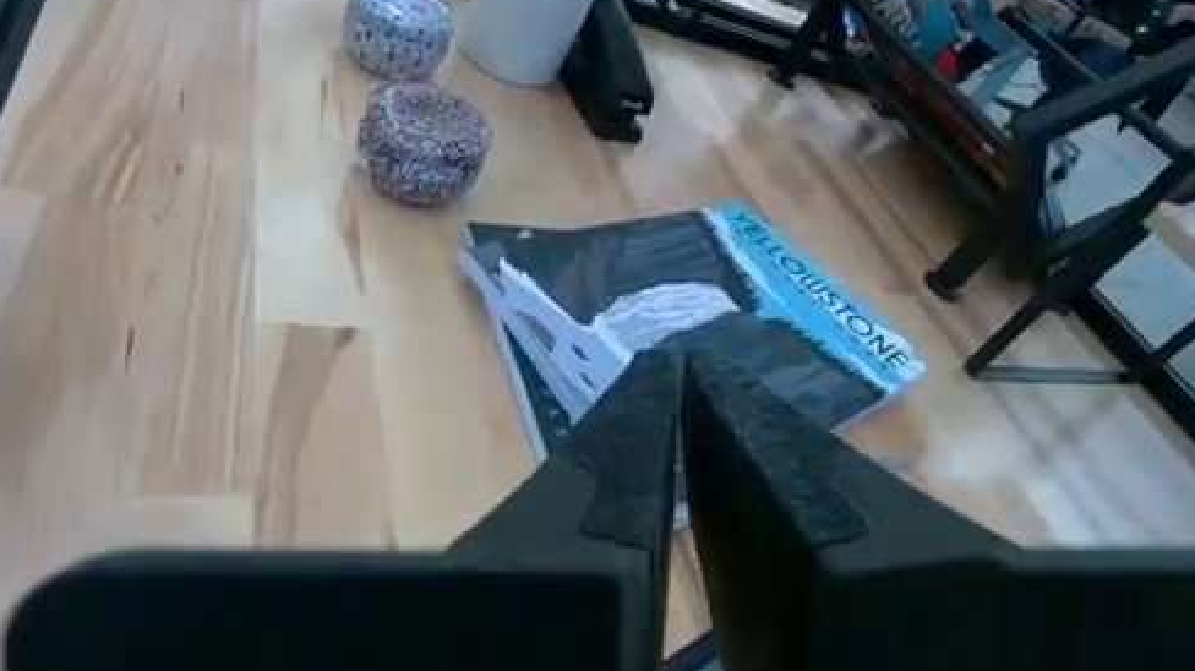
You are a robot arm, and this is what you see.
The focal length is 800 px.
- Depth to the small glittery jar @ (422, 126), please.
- I'd say 37.4 cm.
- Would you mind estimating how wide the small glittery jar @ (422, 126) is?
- Just about 6.0 cm.
